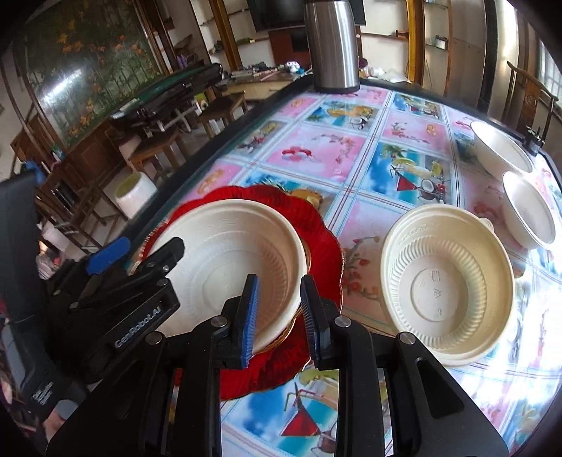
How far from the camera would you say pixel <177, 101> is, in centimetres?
132.8 cm

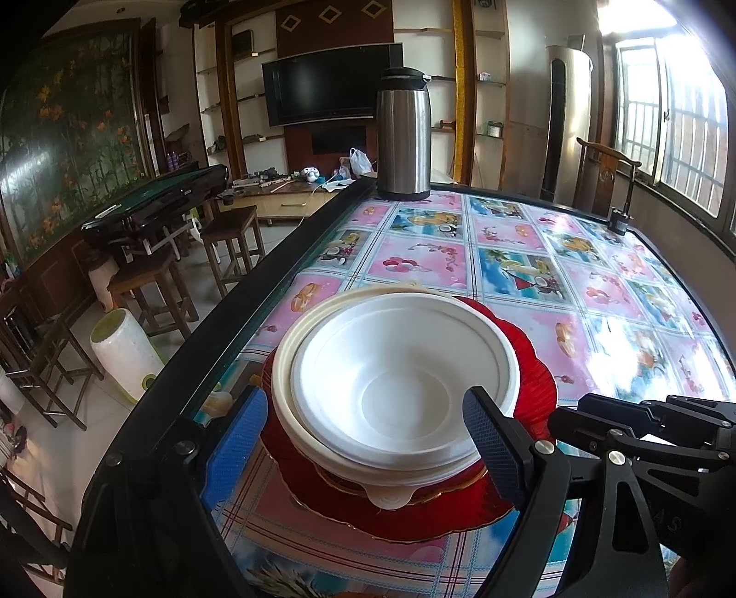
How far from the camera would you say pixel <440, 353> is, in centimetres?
19.8 cm

